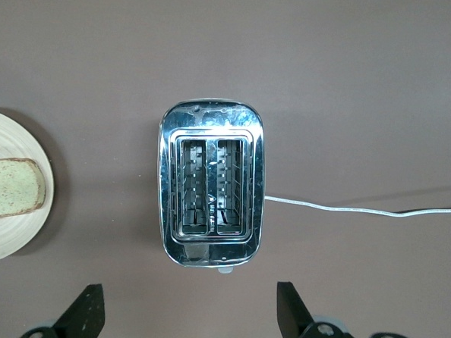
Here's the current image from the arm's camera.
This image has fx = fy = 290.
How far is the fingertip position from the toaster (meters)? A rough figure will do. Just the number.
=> 0.27
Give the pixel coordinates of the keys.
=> Not in view
